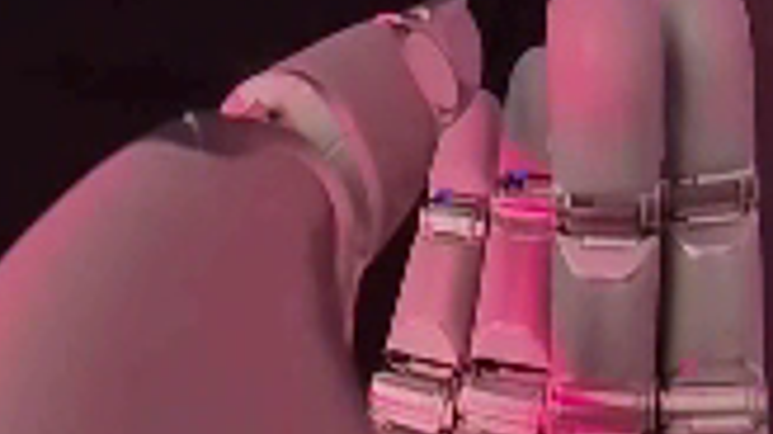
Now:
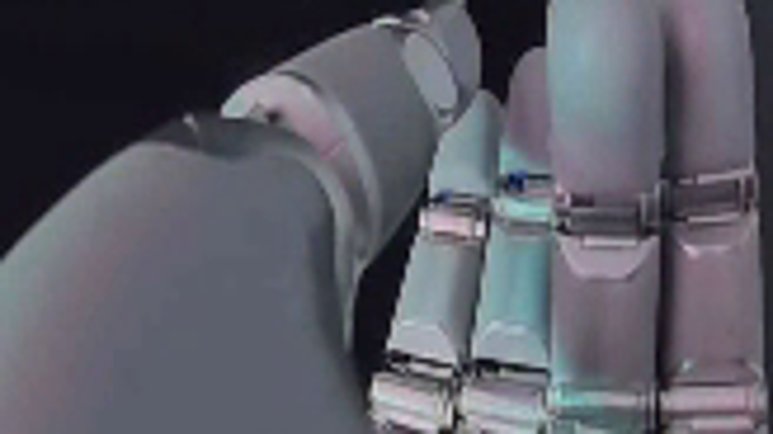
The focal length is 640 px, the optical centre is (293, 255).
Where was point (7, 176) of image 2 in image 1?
[7, 183]
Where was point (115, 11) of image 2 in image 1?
[116, 18]
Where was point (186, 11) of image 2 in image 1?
[187, 18]
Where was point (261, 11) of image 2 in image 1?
[263, 19]
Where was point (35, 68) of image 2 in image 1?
[36, 74]
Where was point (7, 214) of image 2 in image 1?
[7, 221]
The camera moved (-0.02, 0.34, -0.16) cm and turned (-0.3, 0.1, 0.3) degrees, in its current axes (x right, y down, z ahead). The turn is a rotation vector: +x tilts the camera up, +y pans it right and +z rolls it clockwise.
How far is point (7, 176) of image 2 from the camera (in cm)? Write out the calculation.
In image 1: (7, 183)
Lens distortion: too large to triangulate
Estimated depth ≈ 73.9 cm
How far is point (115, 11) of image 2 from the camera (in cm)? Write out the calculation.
In image 1: (116, 18)
Lens distortion: too large to triangulate
Estimated depth ≈ 80.2 cm
